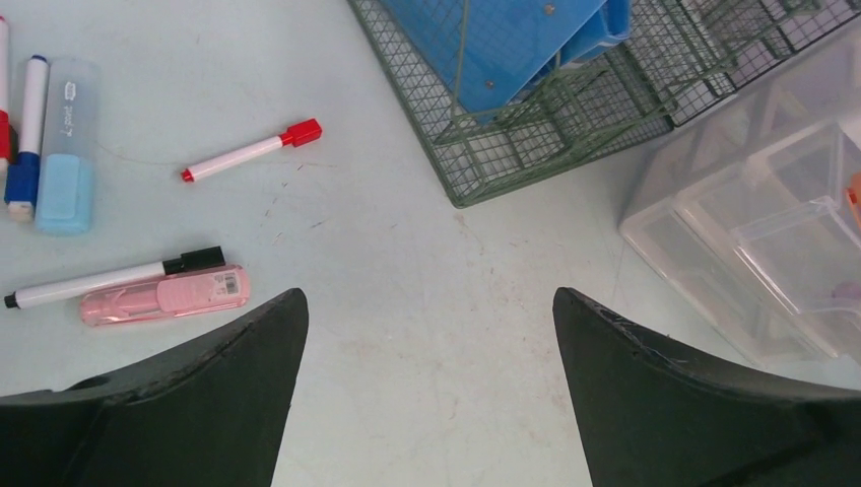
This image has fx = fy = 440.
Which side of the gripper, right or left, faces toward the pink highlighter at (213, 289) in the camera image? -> left
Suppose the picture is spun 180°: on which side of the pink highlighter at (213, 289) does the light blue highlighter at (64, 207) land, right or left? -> right
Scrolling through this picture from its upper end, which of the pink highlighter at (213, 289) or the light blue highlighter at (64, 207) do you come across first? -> the light blue highlighter
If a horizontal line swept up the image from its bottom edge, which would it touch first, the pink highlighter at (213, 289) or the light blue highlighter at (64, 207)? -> the pink highlighter
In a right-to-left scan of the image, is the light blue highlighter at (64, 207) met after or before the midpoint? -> after
